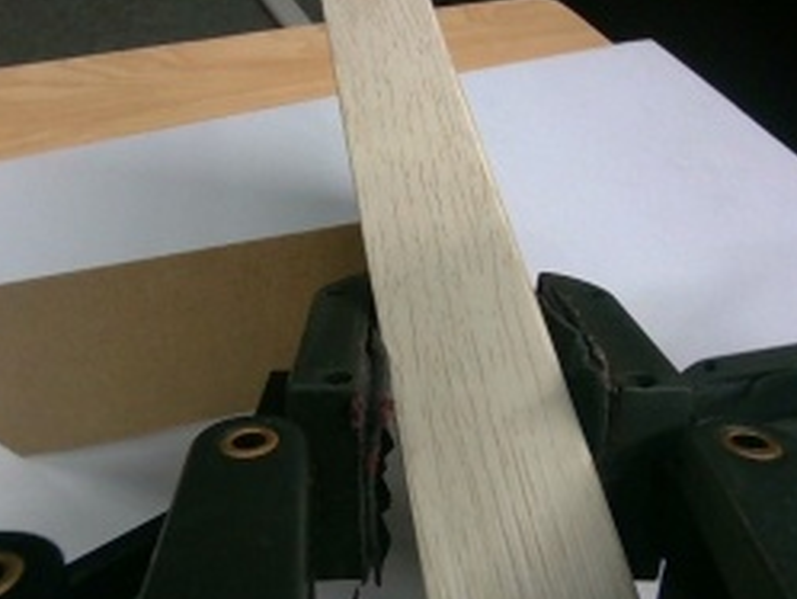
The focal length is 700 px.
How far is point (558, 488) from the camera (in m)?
0.077
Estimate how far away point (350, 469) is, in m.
0.079
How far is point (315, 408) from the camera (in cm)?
7.8
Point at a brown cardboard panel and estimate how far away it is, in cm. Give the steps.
Location: (132, 328)
Opposite edges: (132, 261), (161, 428)
Size in the image = √((161 − 132)² + (428 − 261)²) = 169 px
Physical size ≈ 6.1 cm
Distance = focal length × physical size / size in the image = 700 × 6.1 / 169 = 25.3 cm
